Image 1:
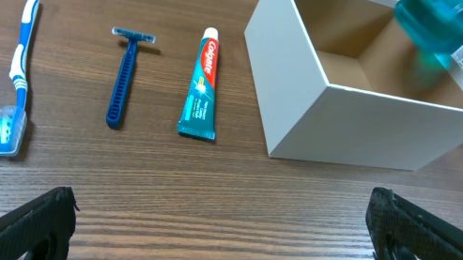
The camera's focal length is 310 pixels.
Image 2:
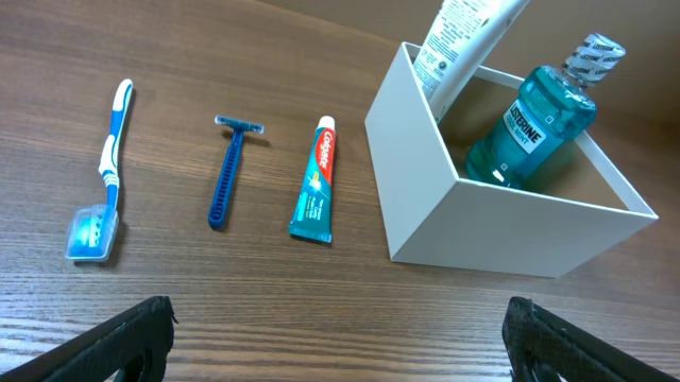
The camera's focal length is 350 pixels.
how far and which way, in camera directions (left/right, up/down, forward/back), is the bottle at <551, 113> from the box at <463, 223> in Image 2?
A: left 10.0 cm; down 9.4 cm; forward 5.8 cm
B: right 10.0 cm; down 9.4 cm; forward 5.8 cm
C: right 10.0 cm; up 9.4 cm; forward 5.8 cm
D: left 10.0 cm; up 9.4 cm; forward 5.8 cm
C
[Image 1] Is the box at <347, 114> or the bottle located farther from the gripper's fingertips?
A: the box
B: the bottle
B
